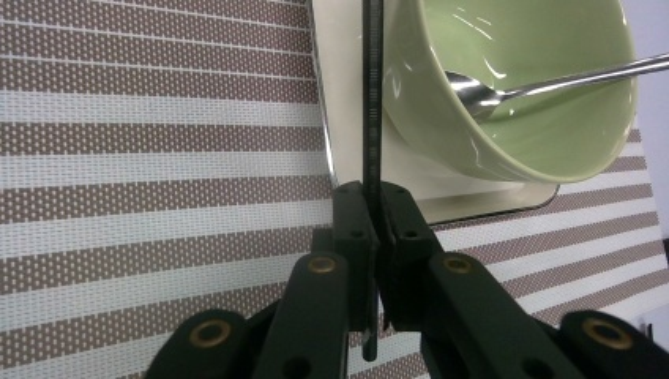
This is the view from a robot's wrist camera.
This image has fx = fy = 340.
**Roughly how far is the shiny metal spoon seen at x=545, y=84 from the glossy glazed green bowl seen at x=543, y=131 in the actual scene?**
~2.4 cm.

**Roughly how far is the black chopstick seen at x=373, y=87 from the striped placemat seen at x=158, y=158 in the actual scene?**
~9.0 cm.

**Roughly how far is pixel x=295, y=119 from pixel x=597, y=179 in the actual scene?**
~23.0 cm.

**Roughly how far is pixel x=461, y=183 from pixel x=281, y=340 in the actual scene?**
~16.0 cm.

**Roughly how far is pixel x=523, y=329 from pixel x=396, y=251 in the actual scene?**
~3.0 cm.

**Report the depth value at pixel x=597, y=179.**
~24.8 cm.

